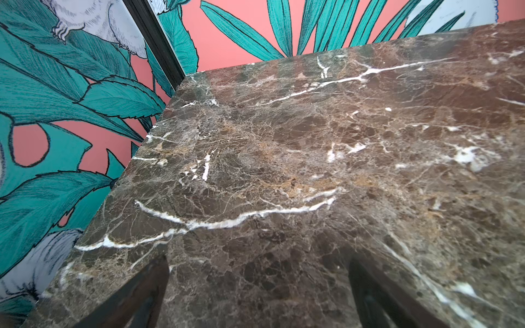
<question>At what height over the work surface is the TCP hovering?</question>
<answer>The tips are 6.6 cm up.</answer>
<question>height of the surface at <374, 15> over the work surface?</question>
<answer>Its height is 2.7 cm.</answer>
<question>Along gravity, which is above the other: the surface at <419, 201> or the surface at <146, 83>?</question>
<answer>The surface at <146, 83> is higher.</answer>
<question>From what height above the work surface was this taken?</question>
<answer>The camera is at 16.8 cm.</answer>
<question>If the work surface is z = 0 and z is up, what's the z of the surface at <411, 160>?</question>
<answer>Its height is 0.0 cm.</answer>
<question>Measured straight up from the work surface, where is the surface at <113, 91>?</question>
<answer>It's 5.1 cm up.</answer>
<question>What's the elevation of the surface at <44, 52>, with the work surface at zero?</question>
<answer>It's 13.1 cm up.</answer>
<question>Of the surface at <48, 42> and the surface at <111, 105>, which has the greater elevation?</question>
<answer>The surface at <48, 42> is higher.</answer>
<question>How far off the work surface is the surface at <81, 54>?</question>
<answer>Its height is 11.1 cm.</answer>
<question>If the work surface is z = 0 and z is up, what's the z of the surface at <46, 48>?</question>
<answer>Its height is 13.3 cm.</answer>
